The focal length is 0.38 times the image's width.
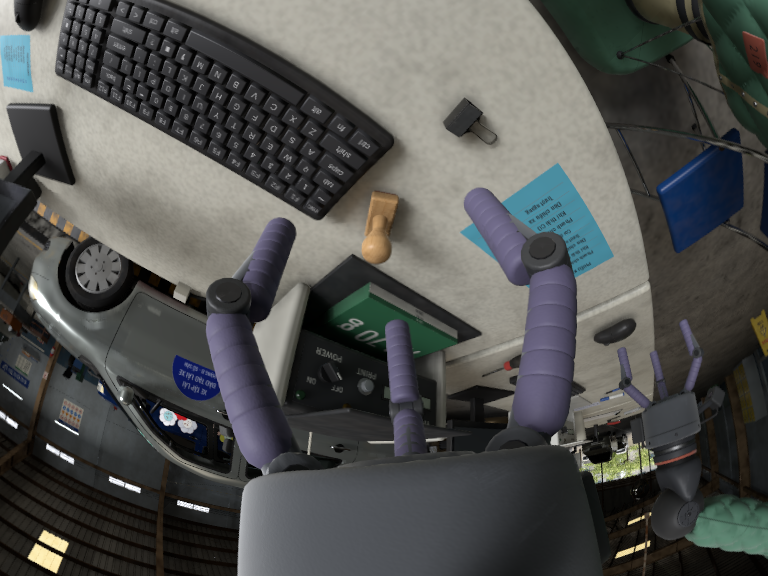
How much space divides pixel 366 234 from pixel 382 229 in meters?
0.043

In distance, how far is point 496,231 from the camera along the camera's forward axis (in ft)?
0.291

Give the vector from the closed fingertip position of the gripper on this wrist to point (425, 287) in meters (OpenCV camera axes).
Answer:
(0.063, 0.009, 0.320)

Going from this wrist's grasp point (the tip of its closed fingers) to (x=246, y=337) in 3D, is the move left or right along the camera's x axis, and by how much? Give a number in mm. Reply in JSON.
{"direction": "left", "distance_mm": 38}

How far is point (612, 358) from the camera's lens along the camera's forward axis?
0.666 m

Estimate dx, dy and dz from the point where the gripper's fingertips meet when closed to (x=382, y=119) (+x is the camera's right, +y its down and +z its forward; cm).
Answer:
(-0.3, -14.6, 10.9)

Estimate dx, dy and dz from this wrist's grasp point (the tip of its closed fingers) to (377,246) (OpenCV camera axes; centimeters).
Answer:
(-0.8, -3.1, 15.2)

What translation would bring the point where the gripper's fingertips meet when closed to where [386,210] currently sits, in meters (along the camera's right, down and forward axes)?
(0.001, -0.075, 0.180)

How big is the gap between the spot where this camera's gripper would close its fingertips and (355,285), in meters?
0.320

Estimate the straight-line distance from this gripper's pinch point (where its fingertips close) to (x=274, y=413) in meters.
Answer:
0.084

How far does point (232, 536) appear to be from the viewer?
7523 mm

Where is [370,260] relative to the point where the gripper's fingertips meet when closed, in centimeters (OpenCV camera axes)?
(-1.5, -1.8, 16.2)

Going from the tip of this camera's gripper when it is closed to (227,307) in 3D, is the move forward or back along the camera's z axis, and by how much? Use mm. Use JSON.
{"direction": "back", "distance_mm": 58}

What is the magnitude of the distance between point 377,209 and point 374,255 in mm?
59

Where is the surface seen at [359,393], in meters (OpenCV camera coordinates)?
(-0.039, 0.169, 0.445)

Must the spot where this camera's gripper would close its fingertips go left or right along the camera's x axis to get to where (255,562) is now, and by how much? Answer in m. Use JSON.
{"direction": "left", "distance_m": 0.022}

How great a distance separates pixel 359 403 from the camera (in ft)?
1.434

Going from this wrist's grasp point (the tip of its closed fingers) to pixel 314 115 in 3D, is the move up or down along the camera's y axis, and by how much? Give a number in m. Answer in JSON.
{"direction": "up", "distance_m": 0.141}

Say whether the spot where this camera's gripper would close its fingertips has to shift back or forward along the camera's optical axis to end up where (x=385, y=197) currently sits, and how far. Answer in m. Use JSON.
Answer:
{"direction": "forward", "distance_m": 0.170}
